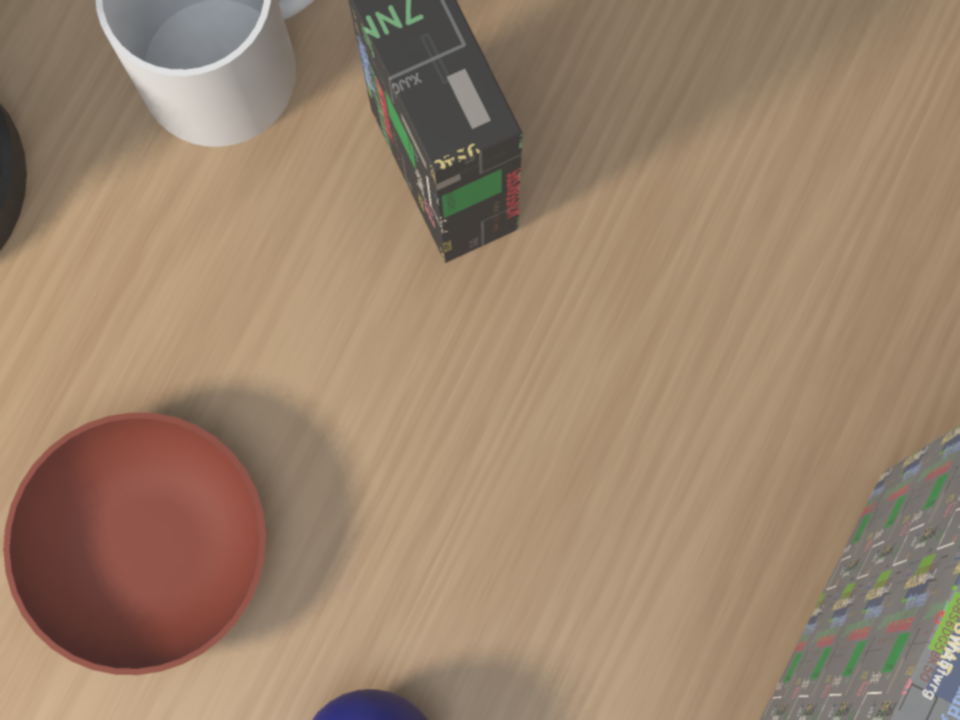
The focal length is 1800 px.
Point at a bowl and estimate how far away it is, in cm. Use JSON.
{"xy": [134, 543], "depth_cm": 89.6}
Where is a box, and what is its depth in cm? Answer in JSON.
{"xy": [442, 119], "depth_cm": 77.3}
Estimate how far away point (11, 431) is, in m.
0.91
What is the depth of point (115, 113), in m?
0.94
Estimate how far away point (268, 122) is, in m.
0.94
